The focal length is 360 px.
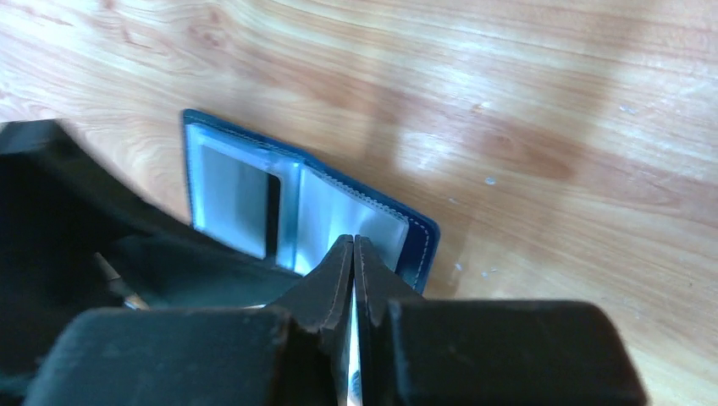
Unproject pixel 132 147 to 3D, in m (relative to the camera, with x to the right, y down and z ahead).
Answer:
(-0.155, -0.037, 0.251)

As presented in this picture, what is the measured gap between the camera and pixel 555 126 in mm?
115

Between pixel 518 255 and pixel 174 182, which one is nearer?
pixel 518 255

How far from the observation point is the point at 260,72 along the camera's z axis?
168 millimetres

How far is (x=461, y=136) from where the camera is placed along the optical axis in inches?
5.17

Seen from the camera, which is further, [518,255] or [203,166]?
[203,166]

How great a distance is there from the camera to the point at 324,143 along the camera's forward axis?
164 millimetres

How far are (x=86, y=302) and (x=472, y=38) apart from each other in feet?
0.55

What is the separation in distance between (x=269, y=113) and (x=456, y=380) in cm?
16.3

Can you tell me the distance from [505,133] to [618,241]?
0.166ft

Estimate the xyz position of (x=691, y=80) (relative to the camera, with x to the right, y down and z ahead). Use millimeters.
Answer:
(89, -32, 95)

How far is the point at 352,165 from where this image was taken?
6.34 inches

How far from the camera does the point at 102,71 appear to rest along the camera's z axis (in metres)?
0.24

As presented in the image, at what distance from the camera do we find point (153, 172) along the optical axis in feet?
0.81

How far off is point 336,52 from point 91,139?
0.778ft

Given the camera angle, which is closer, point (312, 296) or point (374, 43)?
point (312, 296)

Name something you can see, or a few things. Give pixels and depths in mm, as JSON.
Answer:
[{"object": "card holder", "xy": [237, 190], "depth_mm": 203}]

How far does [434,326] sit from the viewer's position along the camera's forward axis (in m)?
0.03
